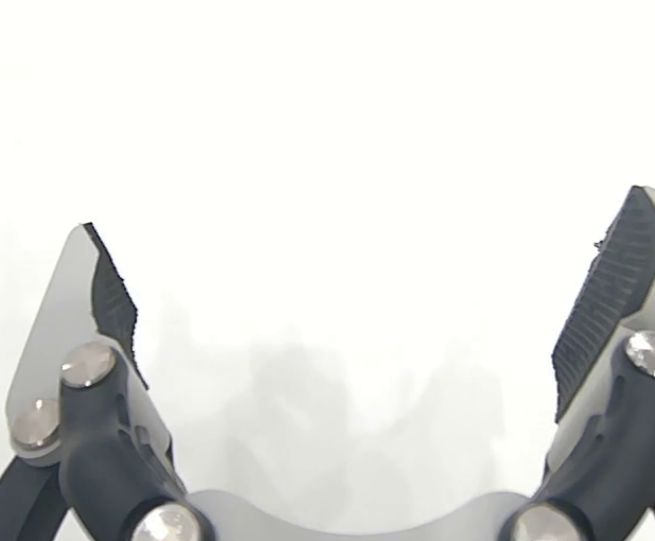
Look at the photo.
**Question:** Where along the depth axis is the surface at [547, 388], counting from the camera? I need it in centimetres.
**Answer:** The depth is 19.9 centimetres.

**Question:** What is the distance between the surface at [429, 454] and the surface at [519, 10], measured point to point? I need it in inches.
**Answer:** 9.8 inches

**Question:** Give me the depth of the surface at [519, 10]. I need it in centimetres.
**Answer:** Estimated at 28.4 centimetres.

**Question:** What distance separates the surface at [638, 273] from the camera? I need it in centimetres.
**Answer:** Approximately 8.2 centimetres.

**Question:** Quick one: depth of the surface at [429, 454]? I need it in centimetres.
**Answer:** Approximately 18.8 centimetres.

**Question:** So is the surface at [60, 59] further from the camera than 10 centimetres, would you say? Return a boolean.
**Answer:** True

